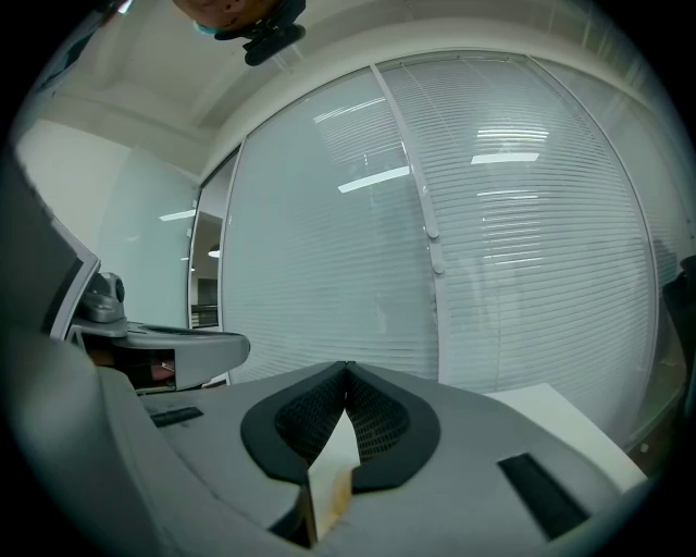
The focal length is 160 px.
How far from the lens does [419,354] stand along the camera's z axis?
1.327 feet

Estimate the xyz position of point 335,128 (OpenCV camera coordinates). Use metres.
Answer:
(-0.060, -0.677, 0.595)

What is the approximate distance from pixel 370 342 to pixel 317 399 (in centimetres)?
42.1

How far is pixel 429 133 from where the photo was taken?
1.421 ft

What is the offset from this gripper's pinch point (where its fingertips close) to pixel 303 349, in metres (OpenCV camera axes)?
(-0.156, 0.211, 0.452)

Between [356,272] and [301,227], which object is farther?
[301,227]

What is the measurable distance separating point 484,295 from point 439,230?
0.696ft

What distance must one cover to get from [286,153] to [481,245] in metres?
0.95

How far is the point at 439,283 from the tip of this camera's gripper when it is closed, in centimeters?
38.0

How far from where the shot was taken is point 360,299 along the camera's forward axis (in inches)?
19.18

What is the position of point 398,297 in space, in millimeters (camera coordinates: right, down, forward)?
(139, 56, 443)

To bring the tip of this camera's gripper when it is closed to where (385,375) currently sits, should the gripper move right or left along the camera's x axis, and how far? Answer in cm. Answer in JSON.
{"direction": "right", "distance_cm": 2.8}

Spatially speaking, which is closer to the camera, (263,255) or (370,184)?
(370,184)

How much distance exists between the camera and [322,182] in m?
0.59

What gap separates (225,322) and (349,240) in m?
0.86

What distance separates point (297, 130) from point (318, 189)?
1.702 feet

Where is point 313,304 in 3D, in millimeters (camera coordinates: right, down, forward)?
(-120, 92, 554)

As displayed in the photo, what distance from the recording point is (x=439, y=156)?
41.8 cm

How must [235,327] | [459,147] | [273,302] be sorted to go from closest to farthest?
[459,147]
[273,302]
[235,327]

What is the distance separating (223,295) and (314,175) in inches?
32.74

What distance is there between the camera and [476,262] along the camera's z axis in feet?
1.21

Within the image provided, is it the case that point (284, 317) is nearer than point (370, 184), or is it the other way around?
point (370, 184)

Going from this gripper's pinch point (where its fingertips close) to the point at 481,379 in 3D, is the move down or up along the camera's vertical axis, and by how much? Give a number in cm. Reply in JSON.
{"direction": "down", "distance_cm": 22.1}

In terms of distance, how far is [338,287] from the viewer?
1.708ft

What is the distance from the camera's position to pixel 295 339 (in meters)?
0.58

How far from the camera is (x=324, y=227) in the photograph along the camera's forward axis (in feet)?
1.84

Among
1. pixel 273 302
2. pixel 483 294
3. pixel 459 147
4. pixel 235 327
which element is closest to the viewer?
pixel 483 294
